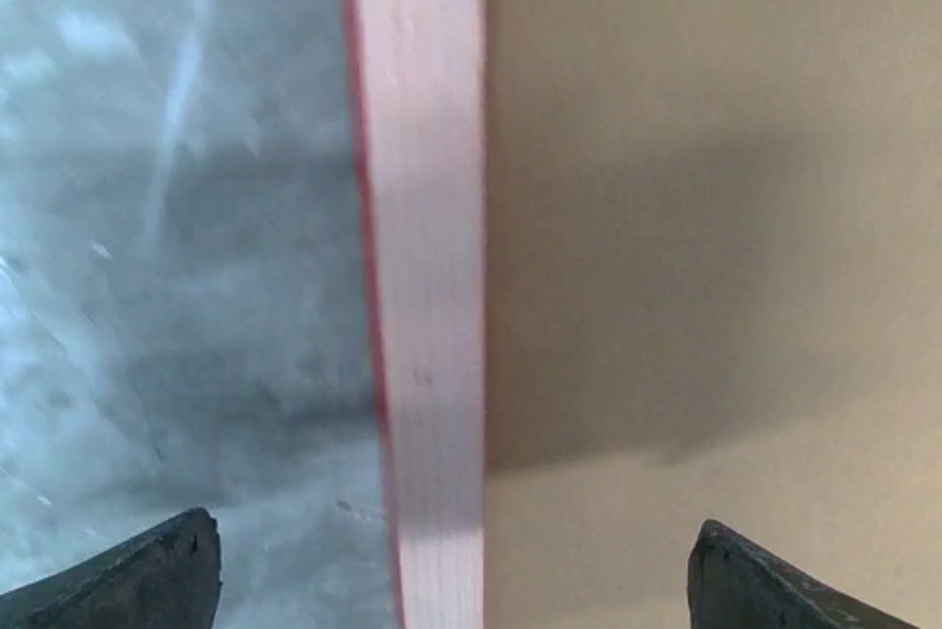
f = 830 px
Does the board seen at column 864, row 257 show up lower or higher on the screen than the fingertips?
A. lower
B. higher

B. higher

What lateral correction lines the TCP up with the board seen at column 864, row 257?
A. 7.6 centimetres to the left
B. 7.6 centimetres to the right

B. 7.6 centimetres to the right

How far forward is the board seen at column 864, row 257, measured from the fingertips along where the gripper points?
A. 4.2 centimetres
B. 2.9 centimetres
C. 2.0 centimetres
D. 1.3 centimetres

A. 4.2 centimetres

